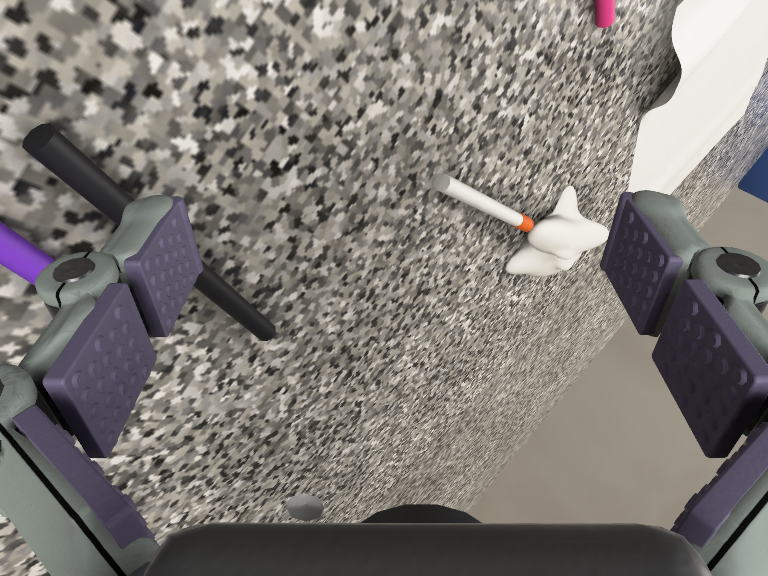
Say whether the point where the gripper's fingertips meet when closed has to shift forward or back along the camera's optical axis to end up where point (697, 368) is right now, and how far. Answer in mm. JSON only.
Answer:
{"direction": "back", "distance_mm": 40}

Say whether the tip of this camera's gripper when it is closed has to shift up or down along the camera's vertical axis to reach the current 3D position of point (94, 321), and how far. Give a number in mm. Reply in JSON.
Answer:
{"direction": "down", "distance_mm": 21}

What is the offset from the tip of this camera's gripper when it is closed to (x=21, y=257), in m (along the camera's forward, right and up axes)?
(0.016, -0.109, -0.006)

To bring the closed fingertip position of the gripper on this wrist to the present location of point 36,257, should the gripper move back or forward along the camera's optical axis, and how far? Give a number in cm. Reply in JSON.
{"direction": "forward", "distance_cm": 2.1}

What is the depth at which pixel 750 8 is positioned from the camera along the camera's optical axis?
1.593 ft

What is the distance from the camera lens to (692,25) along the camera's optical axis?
386mm

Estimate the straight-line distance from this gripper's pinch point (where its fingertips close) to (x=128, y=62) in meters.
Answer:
0.093

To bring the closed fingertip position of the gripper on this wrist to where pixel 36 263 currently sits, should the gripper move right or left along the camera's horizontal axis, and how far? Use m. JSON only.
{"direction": "left", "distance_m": 0.107}

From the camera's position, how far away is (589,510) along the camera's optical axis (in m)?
2.068

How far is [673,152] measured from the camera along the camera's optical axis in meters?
0.589

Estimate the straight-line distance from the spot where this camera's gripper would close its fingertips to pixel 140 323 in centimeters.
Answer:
6.5

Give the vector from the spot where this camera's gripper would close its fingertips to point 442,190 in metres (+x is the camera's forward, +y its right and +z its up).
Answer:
(0.155, 0.028, 0.038)

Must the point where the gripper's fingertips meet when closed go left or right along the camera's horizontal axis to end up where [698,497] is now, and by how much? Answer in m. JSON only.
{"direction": "right", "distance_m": 0.037}

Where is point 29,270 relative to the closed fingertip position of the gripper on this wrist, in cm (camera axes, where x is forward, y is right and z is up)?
(2.0, -10.9, -1.0)

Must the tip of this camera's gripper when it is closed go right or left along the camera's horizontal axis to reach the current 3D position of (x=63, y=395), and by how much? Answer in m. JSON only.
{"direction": "left", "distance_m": 0.057}

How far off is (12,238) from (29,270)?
0.038 ft

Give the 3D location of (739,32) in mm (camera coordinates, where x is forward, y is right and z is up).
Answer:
(504, 332, 239)

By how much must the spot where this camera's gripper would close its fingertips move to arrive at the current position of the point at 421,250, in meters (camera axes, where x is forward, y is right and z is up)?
(0.195, 0.019, 0.008)
